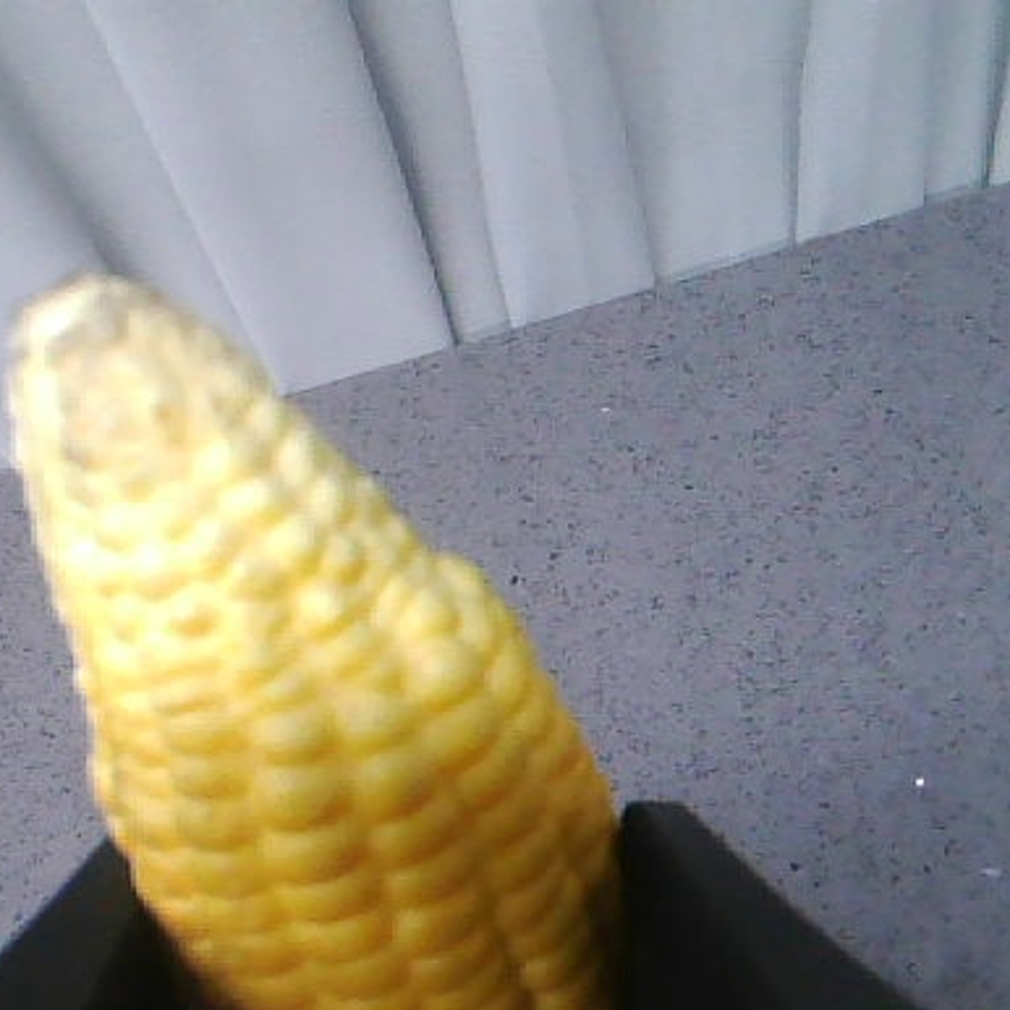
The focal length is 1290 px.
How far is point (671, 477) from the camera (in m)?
0.540
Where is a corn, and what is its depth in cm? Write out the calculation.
Location: (354, 796)
Endpoints: (131, 865), (554, 689)
Size in pixels = sqrt((554 - 131)**2 + (865 - 689)**2) = 458 px
Actual size ~ 3.6 cm
Depth = focal length * actual size / size in pixels = 1290 * 3.6 / 458 = 10.1 cm
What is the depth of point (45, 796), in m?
0.543
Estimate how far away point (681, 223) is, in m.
0.581
